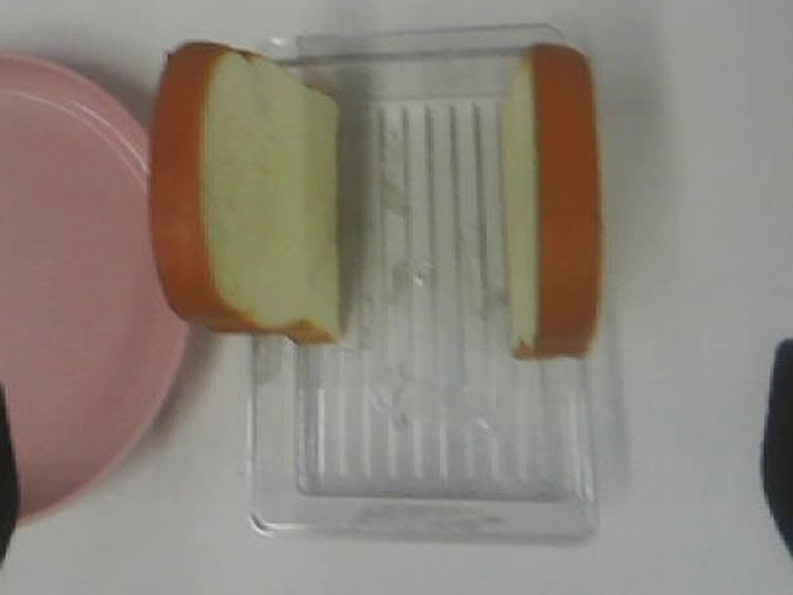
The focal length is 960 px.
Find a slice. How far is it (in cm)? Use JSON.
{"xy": [550, 155], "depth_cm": 30.2}
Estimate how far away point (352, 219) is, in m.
0.442
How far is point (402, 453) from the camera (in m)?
0.419
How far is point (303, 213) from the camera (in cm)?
39.2
